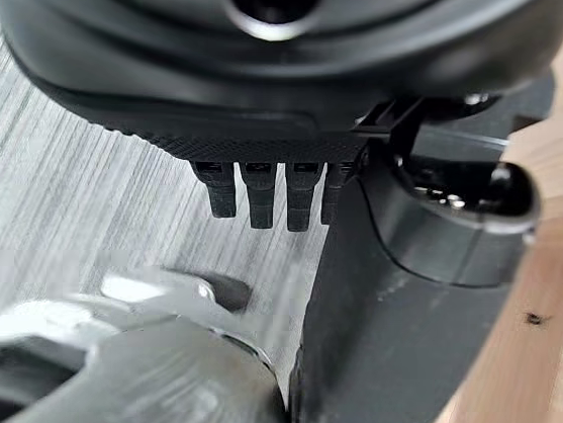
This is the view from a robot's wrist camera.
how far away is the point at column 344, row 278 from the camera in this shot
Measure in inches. About 2.6 inches.
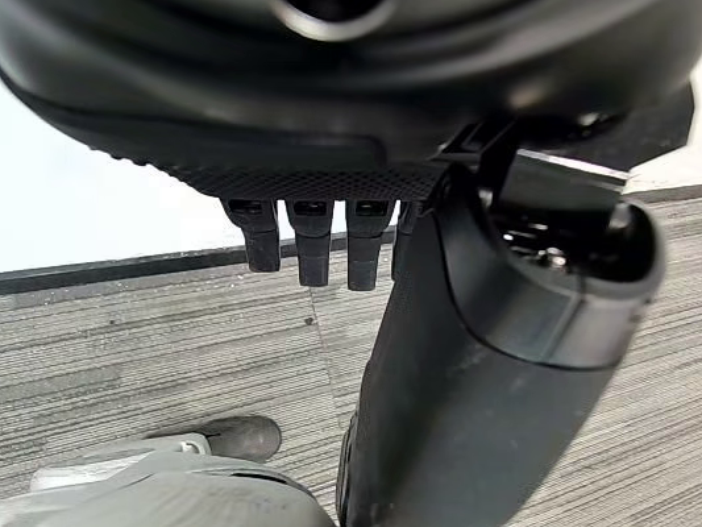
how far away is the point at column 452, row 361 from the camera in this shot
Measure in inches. About 2.5 inches.
